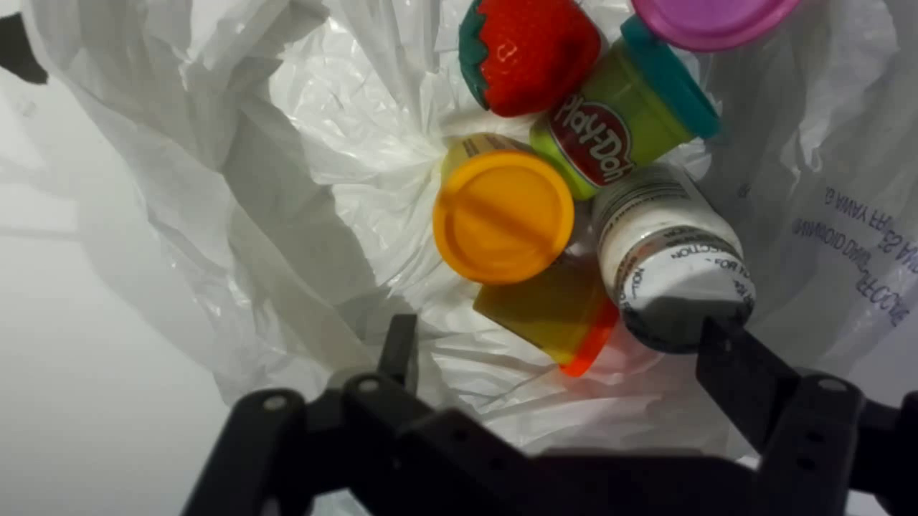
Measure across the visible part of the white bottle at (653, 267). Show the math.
Real span ~ 4.3 cm
Edge pixels: (608, 294), (728, 223)
Apparent span = sqrt((728 - 608)**2 + (294 - 223)**2) = 139 px
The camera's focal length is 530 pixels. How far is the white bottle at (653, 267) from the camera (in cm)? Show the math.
Depth = focal length * real span / apparent span = 530 * 4.3 / 139 = 16.4 cm
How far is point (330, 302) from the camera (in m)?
0.26
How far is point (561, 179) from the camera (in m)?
0.18
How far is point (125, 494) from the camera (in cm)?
41.5
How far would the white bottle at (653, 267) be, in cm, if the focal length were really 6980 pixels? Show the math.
Depth = focal length * real span / apparent span = 6980 * 4.3 / 139 = 215.9 cm
